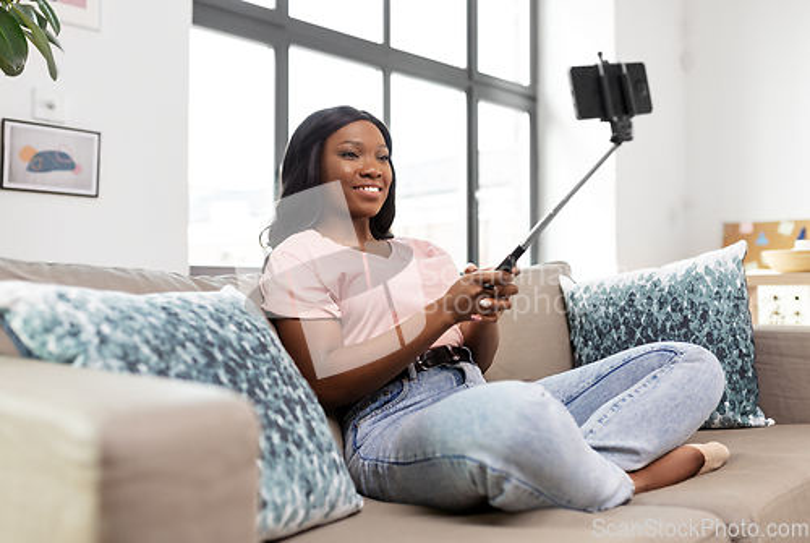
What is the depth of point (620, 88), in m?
1.186
